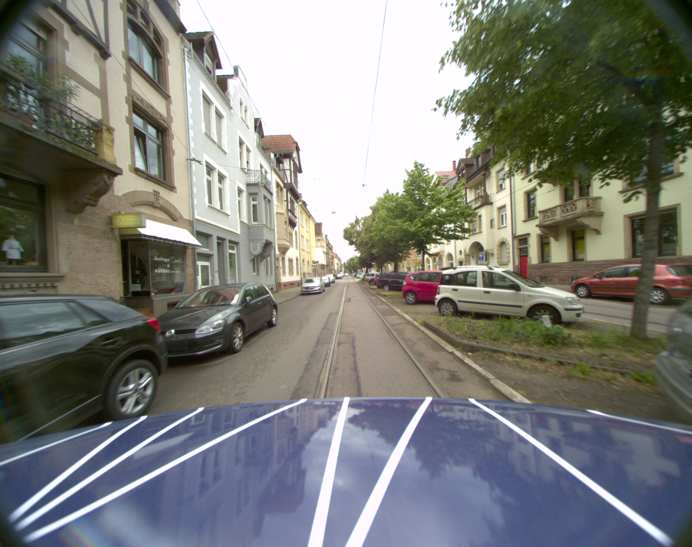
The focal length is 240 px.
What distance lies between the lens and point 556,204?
17.6 m

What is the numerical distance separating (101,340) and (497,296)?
762cm

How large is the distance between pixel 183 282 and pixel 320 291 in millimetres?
11674

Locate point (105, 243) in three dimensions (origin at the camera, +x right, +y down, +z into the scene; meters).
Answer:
(-6.54, -0.87, 6.57)

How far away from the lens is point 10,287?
15.3ft

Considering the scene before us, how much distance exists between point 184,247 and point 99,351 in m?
8.96

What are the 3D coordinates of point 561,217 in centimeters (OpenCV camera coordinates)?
(1408, -382, 1594)

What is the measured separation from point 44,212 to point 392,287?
16.1 m

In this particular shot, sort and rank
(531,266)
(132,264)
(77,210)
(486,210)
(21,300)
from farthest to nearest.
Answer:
(486,210)
(531,266)
(132,264)
(77,210)
(21,300)

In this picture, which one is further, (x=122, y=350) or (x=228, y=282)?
(x=228, y=282)

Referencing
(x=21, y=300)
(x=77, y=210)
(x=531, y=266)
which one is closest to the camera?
(x=21, y=300)

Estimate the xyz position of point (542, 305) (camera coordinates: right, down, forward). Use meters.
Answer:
(4.67, 0.71, 5.81)

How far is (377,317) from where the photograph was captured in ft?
29.9

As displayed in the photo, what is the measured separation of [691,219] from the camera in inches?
422

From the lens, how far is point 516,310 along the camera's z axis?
615cm

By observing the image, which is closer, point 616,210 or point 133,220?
point 133,220

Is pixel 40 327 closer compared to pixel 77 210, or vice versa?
pixel 40 327

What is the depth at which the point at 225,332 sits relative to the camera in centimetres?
481

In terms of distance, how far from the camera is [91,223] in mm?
6218

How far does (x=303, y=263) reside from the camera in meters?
37.9

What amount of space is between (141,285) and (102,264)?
430 cm

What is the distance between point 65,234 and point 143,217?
8.91ft

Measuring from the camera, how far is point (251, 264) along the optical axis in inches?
669
